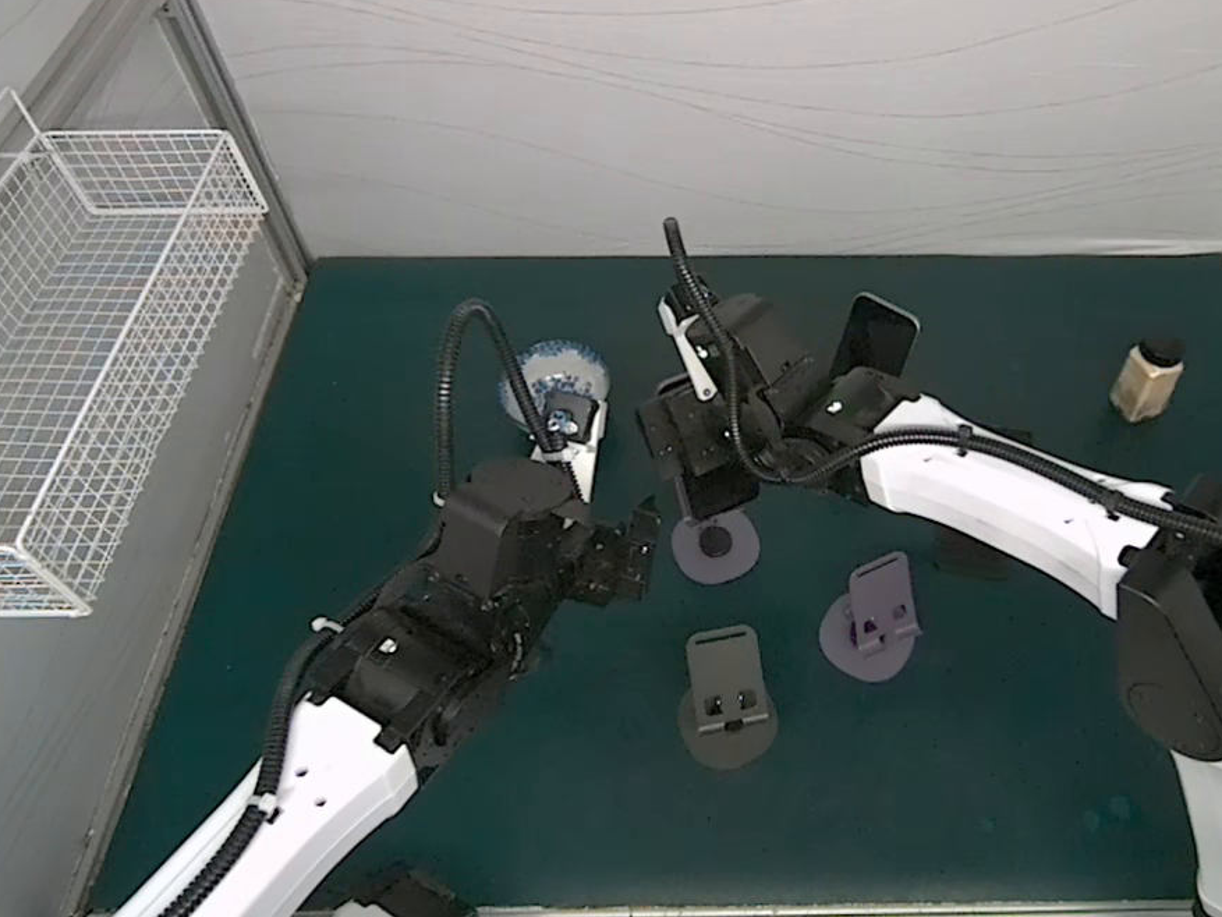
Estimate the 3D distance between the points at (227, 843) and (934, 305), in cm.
94.2
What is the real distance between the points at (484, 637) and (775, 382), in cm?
24.7
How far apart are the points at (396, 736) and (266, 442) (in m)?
0.672
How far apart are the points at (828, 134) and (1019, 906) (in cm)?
78.2
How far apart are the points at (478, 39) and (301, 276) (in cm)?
40.4
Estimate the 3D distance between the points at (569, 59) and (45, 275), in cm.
51.3
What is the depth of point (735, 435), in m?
0.692
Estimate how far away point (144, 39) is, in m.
0.975
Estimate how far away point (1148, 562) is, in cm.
51.6
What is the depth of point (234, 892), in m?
0.448
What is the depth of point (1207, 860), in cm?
64.0
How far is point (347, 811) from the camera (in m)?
0.488
